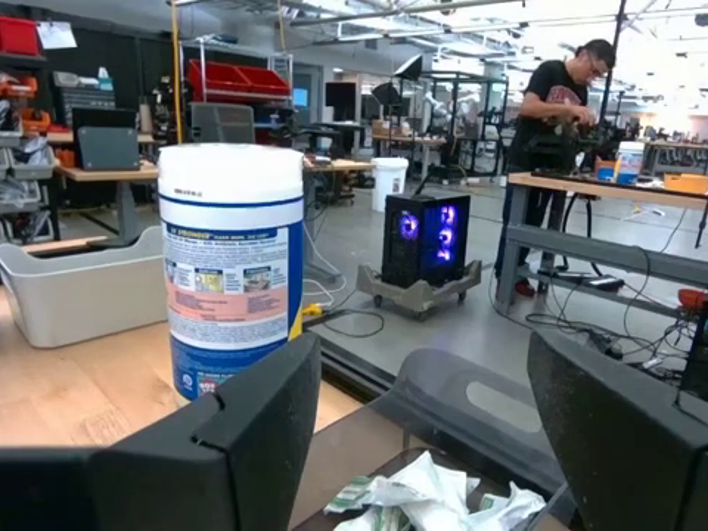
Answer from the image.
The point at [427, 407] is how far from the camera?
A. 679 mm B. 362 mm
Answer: B.
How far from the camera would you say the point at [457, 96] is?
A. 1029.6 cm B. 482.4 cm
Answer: B.
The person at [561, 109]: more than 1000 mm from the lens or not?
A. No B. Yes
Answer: B.
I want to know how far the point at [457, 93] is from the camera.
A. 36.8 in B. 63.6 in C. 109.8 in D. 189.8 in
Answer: D.
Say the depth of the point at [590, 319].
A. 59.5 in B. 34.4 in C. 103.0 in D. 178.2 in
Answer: C.
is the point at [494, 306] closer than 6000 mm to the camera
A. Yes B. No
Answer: A.
